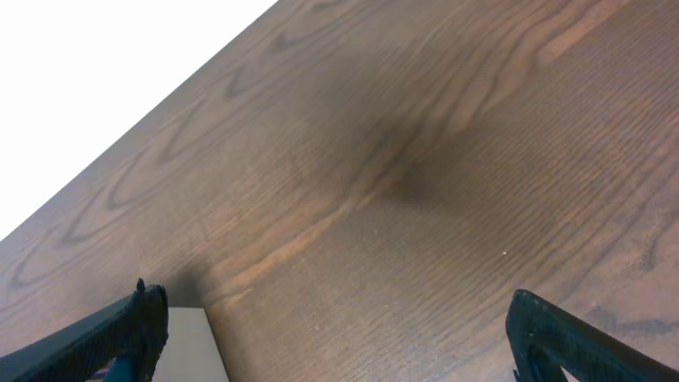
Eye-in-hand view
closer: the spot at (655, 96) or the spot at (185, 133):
The spot at (655, 96).
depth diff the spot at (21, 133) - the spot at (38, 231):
-7.6 cm.
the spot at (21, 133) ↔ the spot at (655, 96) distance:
71.5 cm.
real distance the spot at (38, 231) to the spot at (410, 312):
58.7 cm.
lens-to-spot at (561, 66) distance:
32.2 cm.
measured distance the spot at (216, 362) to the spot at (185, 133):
30.6 cm.
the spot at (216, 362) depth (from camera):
34.1 cm.
